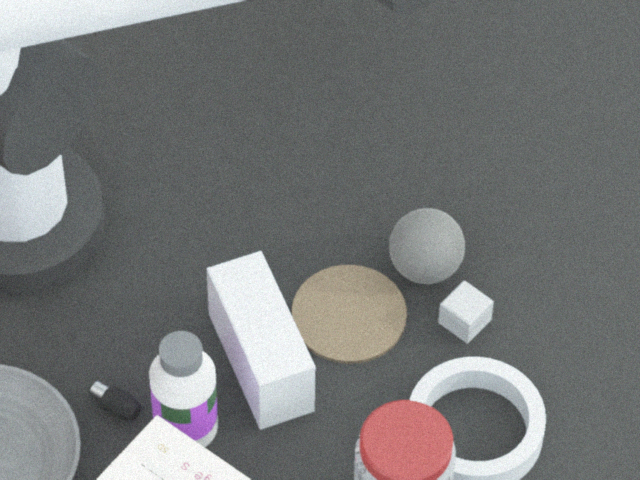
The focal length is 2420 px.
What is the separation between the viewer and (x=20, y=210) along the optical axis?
1769 millimetres

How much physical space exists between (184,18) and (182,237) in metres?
0.22

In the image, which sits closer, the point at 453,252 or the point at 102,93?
the point at 453,252

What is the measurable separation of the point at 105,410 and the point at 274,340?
137 mm

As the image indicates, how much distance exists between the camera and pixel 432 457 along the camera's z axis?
1618mm

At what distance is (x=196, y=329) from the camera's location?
1800mm

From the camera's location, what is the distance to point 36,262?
179.1 centimetres

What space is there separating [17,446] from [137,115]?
0.31 metres

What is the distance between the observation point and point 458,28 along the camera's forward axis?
77.53 inches

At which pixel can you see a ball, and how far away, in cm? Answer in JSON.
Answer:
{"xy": [427, 246], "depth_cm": 178.3}

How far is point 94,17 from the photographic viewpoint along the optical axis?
1.58 m

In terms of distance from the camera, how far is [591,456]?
1.74 m

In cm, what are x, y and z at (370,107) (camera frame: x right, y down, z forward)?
(4.0, -10.5, 192.2)

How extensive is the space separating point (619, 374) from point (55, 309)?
0.42 m

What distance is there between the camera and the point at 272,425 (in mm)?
1752

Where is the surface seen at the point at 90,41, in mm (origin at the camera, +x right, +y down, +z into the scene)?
(-186, -161, 1957)

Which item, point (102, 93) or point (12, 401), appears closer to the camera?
point (12, 401)

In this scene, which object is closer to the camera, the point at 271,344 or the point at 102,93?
the point at 271,344
